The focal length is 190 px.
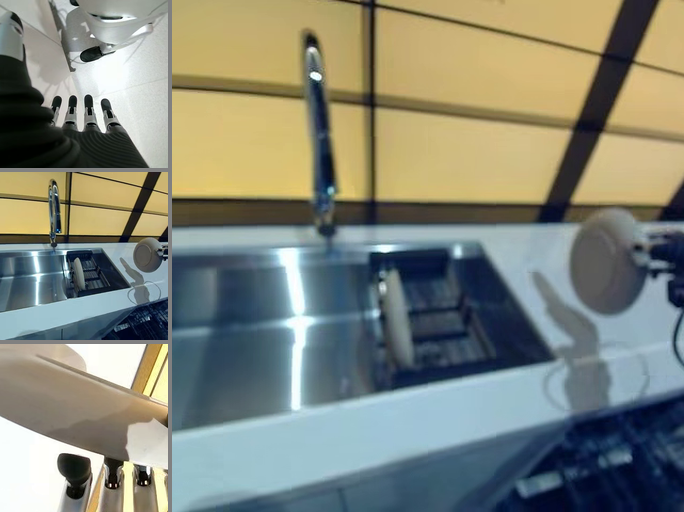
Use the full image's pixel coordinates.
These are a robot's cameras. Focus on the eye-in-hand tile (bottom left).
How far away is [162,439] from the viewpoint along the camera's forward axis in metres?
0.103

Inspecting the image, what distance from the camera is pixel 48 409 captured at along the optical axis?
11.4 centimetres

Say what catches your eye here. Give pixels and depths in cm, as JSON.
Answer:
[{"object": "plate", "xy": [54, 404], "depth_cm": 11.3}]

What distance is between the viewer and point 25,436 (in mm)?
335

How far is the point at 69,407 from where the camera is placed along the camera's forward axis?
0.112 m

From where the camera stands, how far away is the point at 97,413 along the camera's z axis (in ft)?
0.359

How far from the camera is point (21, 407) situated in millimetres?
117

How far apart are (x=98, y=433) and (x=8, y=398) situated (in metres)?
0.053

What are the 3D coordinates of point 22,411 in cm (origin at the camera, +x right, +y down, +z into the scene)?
(-3.3, -0.9, 11.7)

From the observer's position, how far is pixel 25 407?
116mm

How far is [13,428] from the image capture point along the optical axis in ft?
1.008

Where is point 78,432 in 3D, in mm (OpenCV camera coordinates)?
(-3, 3, 112)
